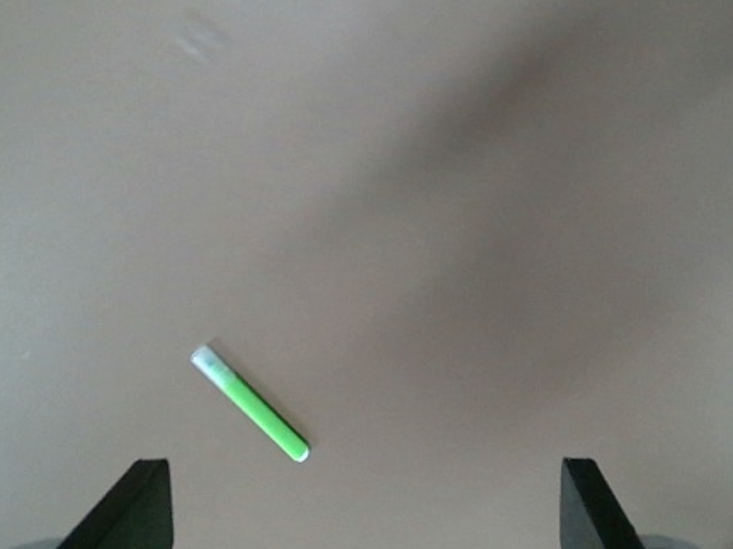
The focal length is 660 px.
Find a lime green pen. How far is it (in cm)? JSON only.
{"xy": [252, 405], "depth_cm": 53.7}
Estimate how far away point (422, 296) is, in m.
0.50
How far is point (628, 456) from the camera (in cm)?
55.8
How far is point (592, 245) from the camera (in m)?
0.48
